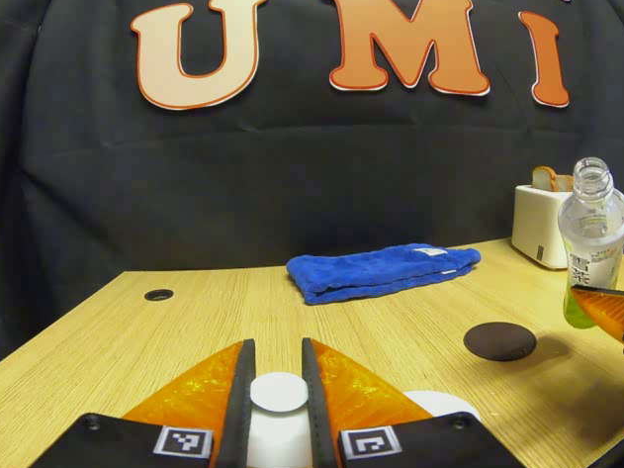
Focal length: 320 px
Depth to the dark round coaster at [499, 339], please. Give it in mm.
It's about 310 mm away.
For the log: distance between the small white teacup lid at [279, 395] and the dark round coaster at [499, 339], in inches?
Around 12.6 in.
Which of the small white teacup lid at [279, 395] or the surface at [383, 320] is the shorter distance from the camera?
The nearer one is the small white teacup lid at [279, 395].
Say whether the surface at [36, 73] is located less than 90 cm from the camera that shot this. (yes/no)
yes
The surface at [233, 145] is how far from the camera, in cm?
Roughly 54.8 cm from the viewpoint.
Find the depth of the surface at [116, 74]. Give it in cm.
Depth: 49.8 cm.
